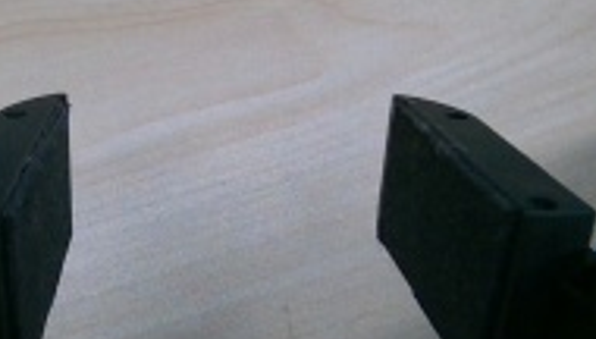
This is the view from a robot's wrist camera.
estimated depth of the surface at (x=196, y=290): 13.5 cm
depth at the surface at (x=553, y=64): 17.2 cm
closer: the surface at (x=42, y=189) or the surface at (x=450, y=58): The surface at (x=42, y=189)
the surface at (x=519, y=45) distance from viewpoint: 17.4 cm
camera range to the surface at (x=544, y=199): 8.2 cm
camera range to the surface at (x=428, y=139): 9.7 cm
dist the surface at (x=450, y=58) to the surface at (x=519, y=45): 1.8 cm
